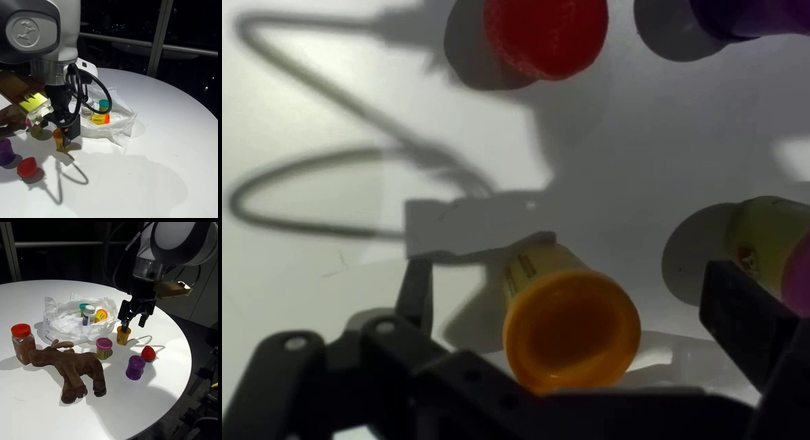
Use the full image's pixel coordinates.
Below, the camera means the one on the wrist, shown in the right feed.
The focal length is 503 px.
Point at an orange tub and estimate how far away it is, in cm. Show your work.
Location: (572, 332)
Endpoints: (504, 317), (639, 317)
Size in the image = 639 - 504 = 135 px
True size ≈ 4.9 cm
Depth = focal length · true size / size in the image = 503 · 4.9 / 135 = 18.3 cm
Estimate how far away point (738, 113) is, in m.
0.23
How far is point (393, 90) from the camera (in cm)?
20.8
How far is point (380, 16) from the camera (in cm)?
20.0
